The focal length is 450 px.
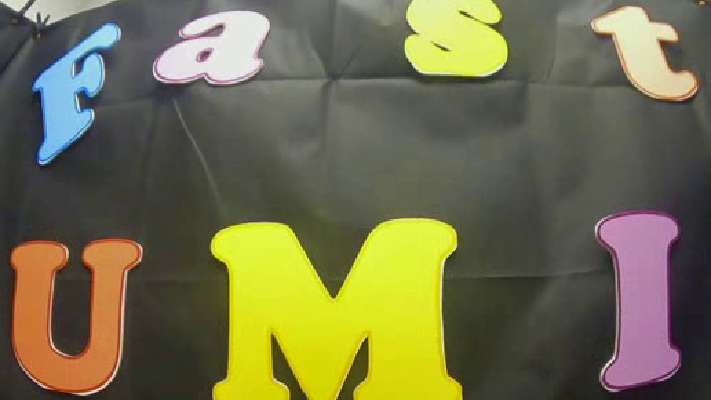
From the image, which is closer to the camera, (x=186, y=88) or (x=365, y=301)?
(x=365, y=301)

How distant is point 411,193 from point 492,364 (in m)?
0.29

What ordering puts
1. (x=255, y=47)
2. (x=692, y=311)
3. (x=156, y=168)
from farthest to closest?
(x=255, y=47) > (x=156, y=168) > (x=692, y=311)

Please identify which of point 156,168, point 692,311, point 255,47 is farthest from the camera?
point 255,47

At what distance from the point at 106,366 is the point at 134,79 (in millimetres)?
603

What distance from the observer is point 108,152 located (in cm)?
71.0

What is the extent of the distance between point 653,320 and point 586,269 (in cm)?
14.2

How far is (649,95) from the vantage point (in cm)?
68.3

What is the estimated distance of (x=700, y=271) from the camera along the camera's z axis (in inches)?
21.10

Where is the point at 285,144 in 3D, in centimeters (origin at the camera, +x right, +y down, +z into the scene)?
(-11.0, -10.2, 68.7)

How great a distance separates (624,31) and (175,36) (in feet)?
3.08

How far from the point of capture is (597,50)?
743mm

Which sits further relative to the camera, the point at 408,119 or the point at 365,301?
the point at 408,119

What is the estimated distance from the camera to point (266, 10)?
0.84 m

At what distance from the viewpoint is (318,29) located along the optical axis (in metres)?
0.80

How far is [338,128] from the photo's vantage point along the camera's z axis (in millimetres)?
694

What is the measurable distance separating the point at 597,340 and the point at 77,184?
0.90m

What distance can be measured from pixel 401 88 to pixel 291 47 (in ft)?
0.79

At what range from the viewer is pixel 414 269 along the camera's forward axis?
1.893ft

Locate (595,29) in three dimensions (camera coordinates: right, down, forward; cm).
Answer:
(48.3, -43.4, 76.5)

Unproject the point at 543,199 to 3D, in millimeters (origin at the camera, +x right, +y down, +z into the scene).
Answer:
(277, -8, 610)

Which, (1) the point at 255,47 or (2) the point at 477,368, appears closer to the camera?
(2) the point at 477,368

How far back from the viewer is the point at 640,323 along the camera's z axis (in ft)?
1.67
